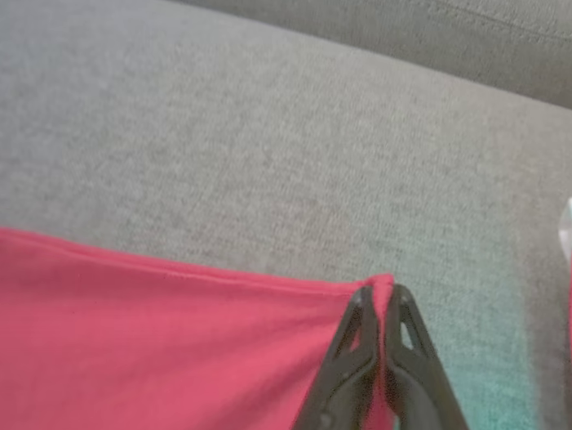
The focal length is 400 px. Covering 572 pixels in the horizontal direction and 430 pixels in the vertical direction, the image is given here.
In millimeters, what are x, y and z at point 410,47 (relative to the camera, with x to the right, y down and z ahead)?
(87, -117, 285)

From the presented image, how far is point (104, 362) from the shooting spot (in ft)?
0.326

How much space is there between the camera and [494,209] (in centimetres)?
13.0

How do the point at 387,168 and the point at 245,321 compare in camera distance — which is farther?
the point at 387,168

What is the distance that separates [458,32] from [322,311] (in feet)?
0.826

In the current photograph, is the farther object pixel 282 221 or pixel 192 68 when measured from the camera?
pixel 192 68

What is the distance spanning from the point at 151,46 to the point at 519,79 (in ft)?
0.782

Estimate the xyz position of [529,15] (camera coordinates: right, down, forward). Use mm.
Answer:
(166, -138, 263)

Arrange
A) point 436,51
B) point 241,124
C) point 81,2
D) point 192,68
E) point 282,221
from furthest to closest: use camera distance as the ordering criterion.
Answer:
point 436,51 > point 81,2 > point 192,68 > point 241,124 > point 282,221

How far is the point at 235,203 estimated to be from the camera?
13.0cm

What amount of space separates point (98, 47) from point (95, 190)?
75mm

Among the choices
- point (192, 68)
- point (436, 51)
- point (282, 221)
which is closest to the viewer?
point (282, 221)

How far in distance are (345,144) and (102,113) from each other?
0.081m

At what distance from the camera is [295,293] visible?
110 mm

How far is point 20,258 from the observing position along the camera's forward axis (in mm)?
114

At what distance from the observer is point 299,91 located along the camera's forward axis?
168 millimetres

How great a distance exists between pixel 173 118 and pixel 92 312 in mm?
73

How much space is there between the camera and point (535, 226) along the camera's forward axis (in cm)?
12.6

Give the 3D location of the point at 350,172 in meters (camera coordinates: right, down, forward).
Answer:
(0.022, -0.014, 0.139)

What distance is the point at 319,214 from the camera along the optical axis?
12.8 centimetres

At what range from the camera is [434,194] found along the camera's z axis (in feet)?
0.438

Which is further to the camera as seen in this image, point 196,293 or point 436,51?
point 436,51

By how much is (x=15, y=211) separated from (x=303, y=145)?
0.085 metres
